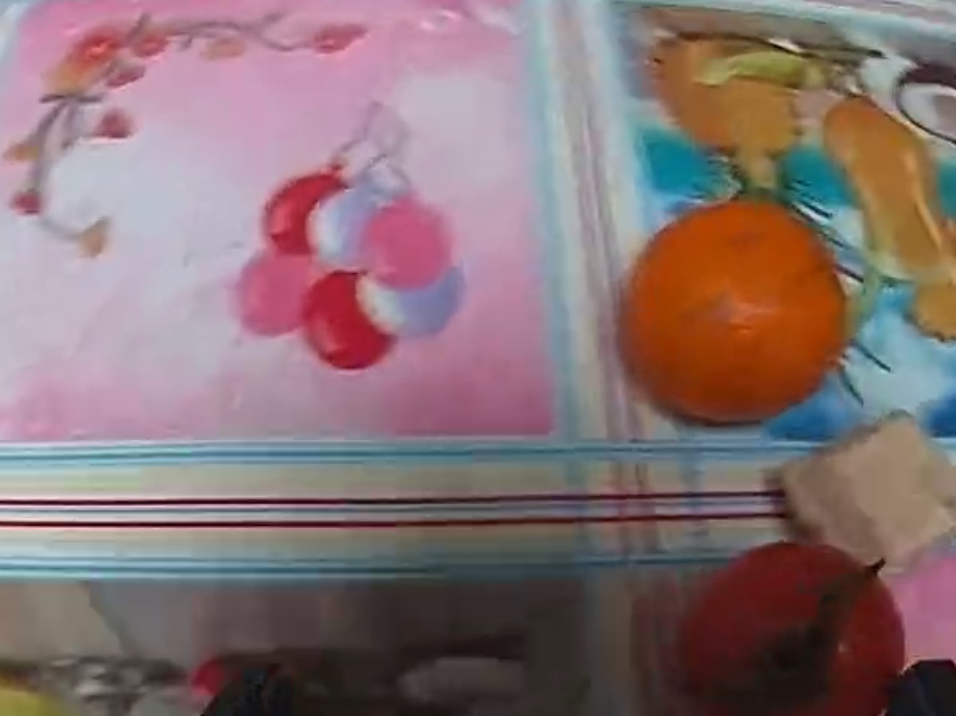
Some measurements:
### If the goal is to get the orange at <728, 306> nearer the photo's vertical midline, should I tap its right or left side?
right

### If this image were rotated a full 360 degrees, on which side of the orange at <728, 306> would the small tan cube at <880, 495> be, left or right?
right

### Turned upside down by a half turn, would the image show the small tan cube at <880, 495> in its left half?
yes

